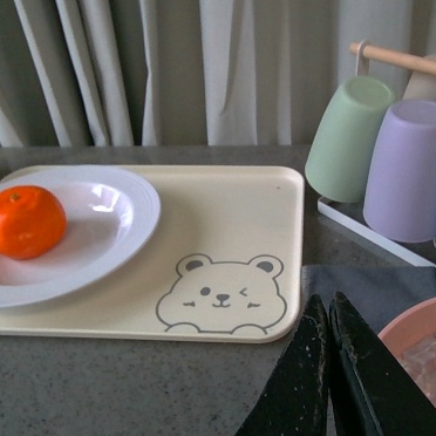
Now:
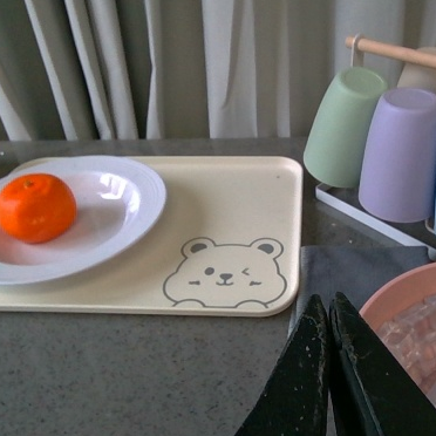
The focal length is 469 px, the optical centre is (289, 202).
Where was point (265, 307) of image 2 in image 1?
[264, 333]
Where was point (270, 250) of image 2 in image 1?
[269, 268]
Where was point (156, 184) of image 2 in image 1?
[150, 196]
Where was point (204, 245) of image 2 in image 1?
[200, 262]
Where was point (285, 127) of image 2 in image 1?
[286, 134]
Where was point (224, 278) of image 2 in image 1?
[221, 299]
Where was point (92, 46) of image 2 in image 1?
[85, 49]
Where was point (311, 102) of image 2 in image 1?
[313, 108]
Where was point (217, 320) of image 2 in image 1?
[212, 346]
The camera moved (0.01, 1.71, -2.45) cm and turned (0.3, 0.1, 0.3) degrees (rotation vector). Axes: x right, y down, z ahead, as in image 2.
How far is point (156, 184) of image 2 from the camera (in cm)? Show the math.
Same point in image 1: (150, 196)
Lens distortion: small
Corrected for the turn = (150, 196) rotated by (-0.3, -0.1, -0.3) degrees = (149, 199)
Disparity in y = 199 − 184 = 15 px
Pixels from centre = 199 − 202 = -3 px
Depth = (focal length × move down − pixels from centre × move ahead) / disparity = (469 × 1.71 − (-3) × (-2.45)) / 15 = (801.99 − 7.35) / 15 = 794.64 / 15 = 53.0 cm
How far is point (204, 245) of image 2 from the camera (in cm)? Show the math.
Same point in image 1: (200, 262)
Lens distortion: small
Corrected for the turn = (200, 262) rotated by (-0.3, -0.1, -0.3) degrees = (199, 265)
Disparity in y = 265 − 245 = 20 px
Pixels from centre = 265 − 202 = 63 px
Depth = (focal length × move down − pixels from centre × move ahead) / disparity = (469 × 1.71 − 63 × (-2.45)) / 20 = (801.99 − (-154.35)) / 20 = 956.34 / 20 = 47.8 cm
